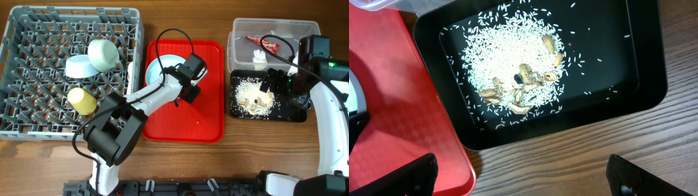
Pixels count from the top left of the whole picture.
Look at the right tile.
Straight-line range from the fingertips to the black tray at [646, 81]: 0.218 metres.
